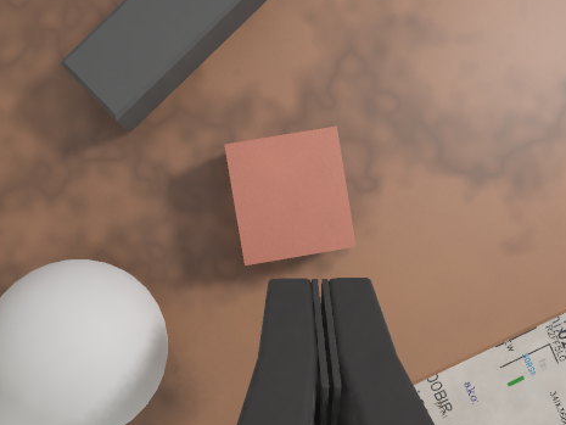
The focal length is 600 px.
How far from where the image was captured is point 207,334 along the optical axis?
0.639 ft

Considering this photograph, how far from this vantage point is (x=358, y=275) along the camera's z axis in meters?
0.199

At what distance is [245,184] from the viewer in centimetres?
17.2

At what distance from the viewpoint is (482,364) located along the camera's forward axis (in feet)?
3.113

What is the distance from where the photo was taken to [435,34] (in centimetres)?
20.0

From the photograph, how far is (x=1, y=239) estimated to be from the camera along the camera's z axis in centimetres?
19.0

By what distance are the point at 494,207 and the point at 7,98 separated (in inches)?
6.38

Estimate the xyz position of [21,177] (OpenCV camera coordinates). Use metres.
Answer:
(-0.084, -0.011, 0.190)

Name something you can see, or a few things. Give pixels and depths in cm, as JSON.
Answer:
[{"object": "block", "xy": [290, 195], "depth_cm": 17.3}, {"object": "bulb", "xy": [50, 385], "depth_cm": 14.2}]

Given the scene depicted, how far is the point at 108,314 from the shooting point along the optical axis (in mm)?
150

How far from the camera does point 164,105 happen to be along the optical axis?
0.194 metres

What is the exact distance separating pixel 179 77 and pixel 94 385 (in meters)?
0.094

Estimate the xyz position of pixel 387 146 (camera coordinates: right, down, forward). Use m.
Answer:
(0.034, -0.021, 0.199)
